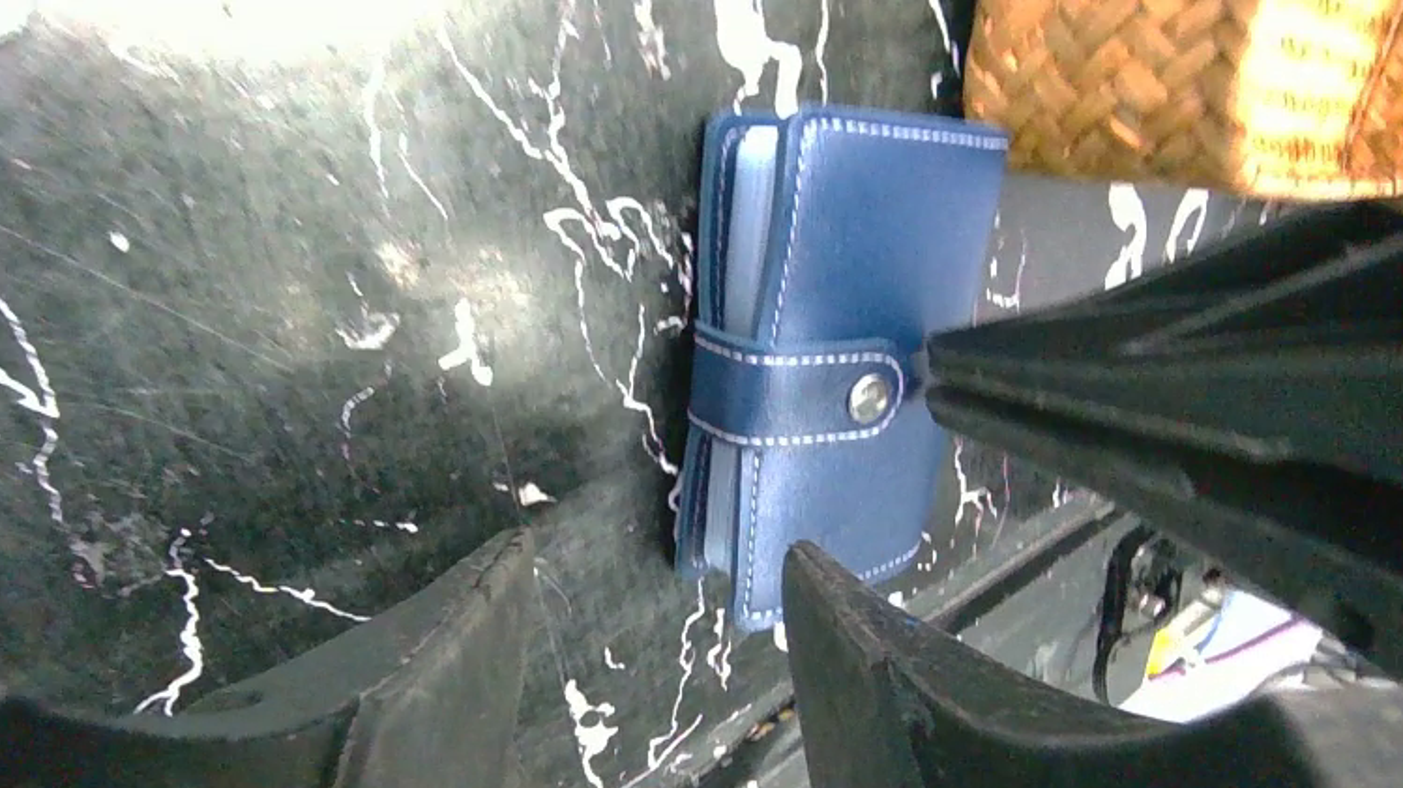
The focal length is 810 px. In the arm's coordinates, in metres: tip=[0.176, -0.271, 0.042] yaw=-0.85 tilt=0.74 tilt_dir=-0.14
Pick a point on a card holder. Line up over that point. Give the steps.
Card holder: pixel (849, 191)
Going straight down, the gripper lands at: (574, 492)
Offset right in the picture ≈ 0.042 m
Offset up in the picture ≈ 0.062 m
Picture right, in the arm's axes = (cos(yaw), sin(yaw)) = (cos(-0.85), sin(-0.85)) = (0.660, -0.751)
Picture up, in the arm's axes = (-sin(yaw), cos(yaw)) = (0.751, 0.660)
Move = offset right * picture right + offset up * picture up = 0.042 * (0.660, -0.751) + 0.062 * (0.751, 0.660) = (0.074, 0.009) m
New position = tip + move = (0.176, -0.271) + (0.074, 0.009) = (0.250, -0.262) m
Distance to move = sqrt(0.074^2 + 0.009^2) = 0.075 m
Lined up before the move (within 0.02 m)? 0.075 >= 0.02, so no
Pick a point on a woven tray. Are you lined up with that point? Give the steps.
Woven tray: pixel (1263, 131)
Going straight down, the gripper lands at: (574, 492)
Offset right in the picture ≈ 0.112 m
Offset up in the picture ≈ 0.072 m
Picture right, in the arm's axes = (cos(yaw), sin(yaw)) = (cos(-0.85), sin(-0.85)) = (0.660, -0.751)
Picture up, in the arm's axes = (-sin(yaw), cos(yaw)) = (0.751, 0.660)
Move = offset right * picture right + offset up * picture up = 0.112 * (0.660, -0.751) + 0.072 * (0.751, 0.660) = (0.128, -0.037) m
New position = tip + move = (0.176, -0.271) + (0.128, -0.037) = (0.304, -0.308) m
Distance to move = sqrt(0.128^2 + (-0.037)^2) = 0.133 m
Lined up (within 0.02 m)? 0.133 >= 0.02, so no
